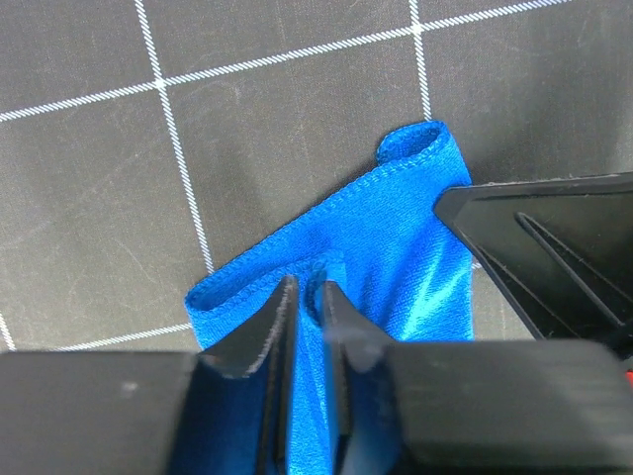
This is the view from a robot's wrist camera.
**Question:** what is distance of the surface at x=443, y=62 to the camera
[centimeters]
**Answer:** ~16.2 centimeters

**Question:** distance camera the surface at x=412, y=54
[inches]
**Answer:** ~6.4 inches

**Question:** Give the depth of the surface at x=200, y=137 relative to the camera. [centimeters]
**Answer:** ~16.7 centimeters

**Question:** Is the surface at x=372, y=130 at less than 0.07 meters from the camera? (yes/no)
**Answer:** no

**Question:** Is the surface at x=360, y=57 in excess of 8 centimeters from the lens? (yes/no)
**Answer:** yes

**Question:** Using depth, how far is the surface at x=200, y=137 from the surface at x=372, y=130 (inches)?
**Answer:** ~2.9 inches

